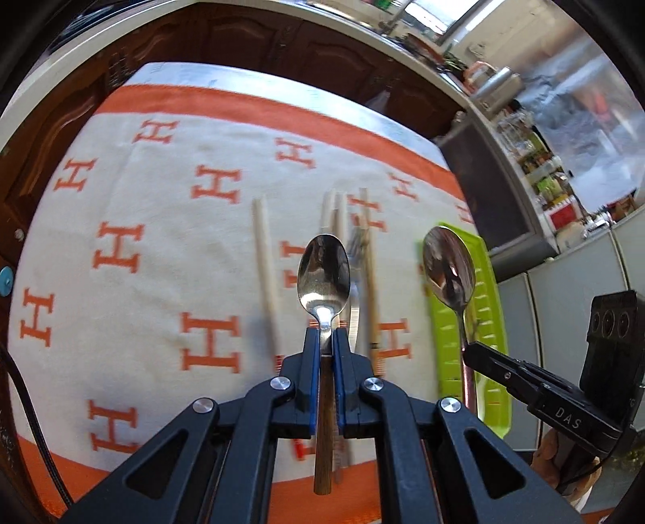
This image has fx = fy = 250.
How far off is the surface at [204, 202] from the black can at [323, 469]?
I don't see a black can.
which one is more distant the surface at [505, 385] or the surface at [286, 247]
The surface at [286, 247] is the more distant one.
